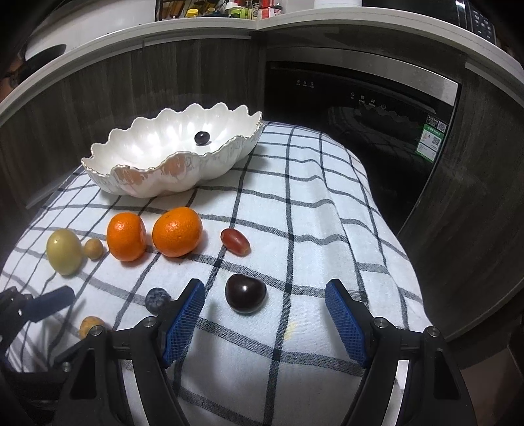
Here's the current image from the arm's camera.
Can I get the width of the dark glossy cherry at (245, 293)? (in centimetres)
3 centimetres
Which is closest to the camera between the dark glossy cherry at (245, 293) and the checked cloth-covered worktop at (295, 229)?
The dark glossy cherry
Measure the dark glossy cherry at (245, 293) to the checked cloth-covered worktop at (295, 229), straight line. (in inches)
4 inches
